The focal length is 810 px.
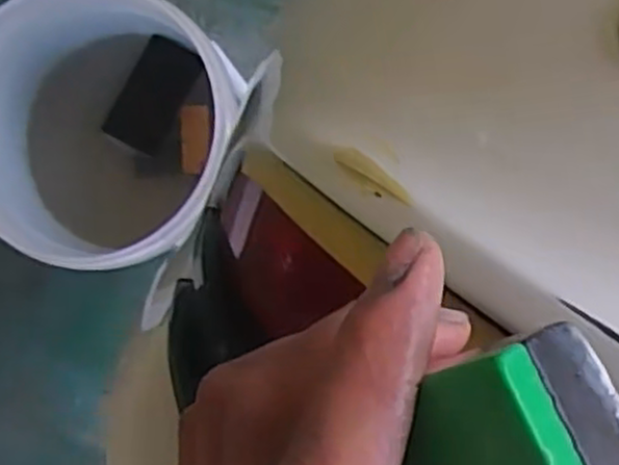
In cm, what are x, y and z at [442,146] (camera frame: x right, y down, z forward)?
(3.9, -2.5, 23.4)

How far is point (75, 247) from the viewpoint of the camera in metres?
0.90

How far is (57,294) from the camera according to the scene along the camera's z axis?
123.3 centimetres

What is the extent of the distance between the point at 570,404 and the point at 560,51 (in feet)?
0.43

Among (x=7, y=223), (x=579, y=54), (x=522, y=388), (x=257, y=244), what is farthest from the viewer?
(x=7, y=223)

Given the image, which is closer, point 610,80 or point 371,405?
point 371,405

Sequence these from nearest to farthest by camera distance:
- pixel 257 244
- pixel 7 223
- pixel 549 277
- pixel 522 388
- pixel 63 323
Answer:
pixel 522 388 < pixel 549 277 < pixel 257 244 < pixel 7 223 < pixel 63 323

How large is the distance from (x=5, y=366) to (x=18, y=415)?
8.1 centimetres

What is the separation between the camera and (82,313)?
126.3 centimetres

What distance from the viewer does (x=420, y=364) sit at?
0.14 meters

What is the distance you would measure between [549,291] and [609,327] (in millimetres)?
17

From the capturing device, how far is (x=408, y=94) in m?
0.26

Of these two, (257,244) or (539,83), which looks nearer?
(539,83)

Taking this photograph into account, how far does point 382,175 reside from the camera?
0.800 ft

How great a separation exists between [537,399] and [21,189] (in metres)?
0.89

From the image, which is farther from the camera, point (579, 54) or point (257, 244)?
point (257, 244)

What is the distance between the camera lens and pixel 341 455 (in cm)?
13.3

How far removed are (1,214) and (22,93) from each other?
15.3cm

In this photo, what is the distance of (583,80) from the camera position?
213 millimetres

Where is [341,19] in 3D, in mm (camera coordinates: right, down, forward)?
(13, -89, 336)

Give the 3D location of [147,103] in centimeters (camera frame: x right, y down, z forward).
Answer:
(-19.5, -15.5, 97.5)

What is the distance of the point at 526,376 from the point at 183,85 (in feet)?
2.99

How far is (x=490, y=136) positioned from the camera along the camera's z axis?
8.89 inches
